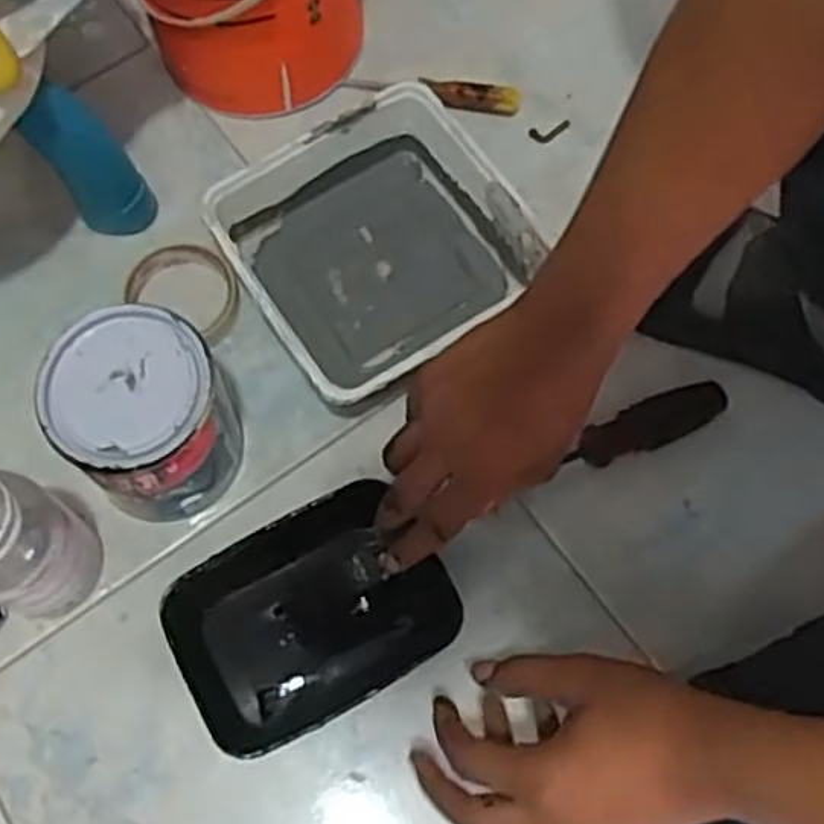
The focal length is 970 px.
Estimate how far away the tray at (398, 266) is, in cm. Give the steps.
Edge pixels: (262, 314), (492, 163)
True size: about 20.5 cm
Size in pixels = sqrt((492 - 262)^2 + (314 - 163)^2) = 275 px
Depth = focal length * true size / size in pixels = 970 * 20.5 / 275 = 72.3 cm
